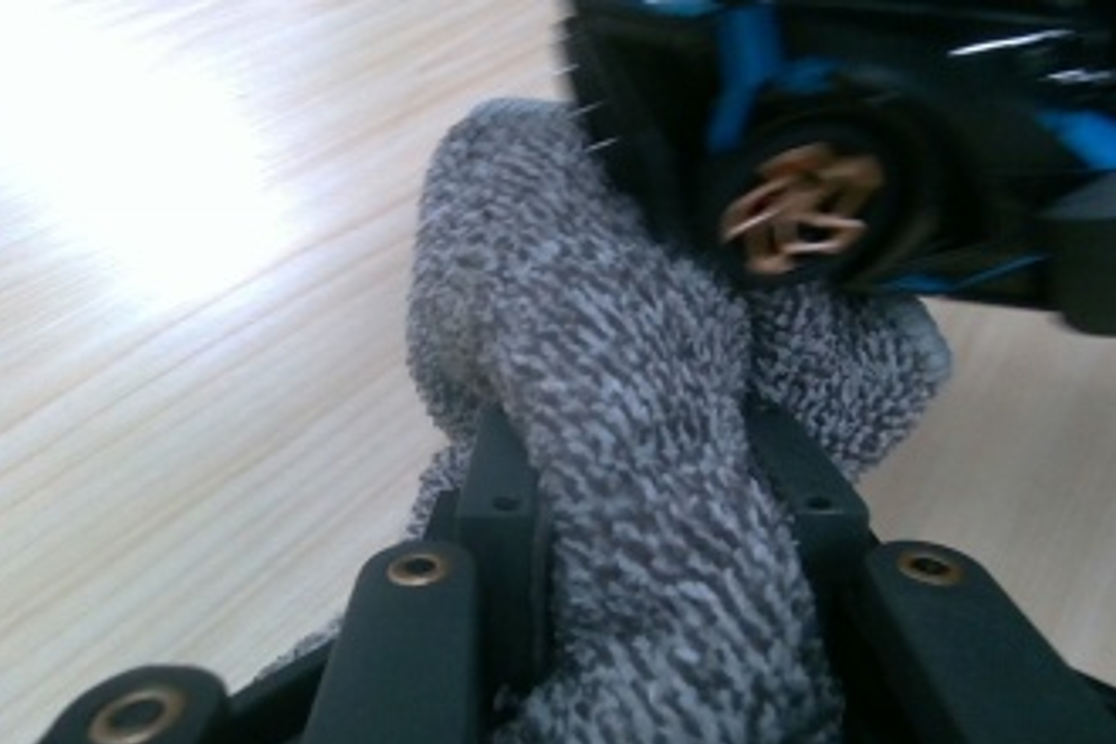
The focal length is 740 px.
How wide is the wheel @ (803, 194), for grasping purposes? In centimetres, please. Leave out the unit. 2.3
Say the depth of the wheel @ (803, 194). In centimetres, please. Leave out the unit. 8.4
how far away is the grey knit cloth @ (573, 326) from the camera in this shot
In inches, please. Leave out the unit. 3.1
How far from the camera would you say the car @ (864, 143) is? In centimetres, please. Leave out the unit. 8.0
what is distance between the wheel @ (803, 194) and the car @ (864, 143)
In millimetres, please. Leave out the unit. 8
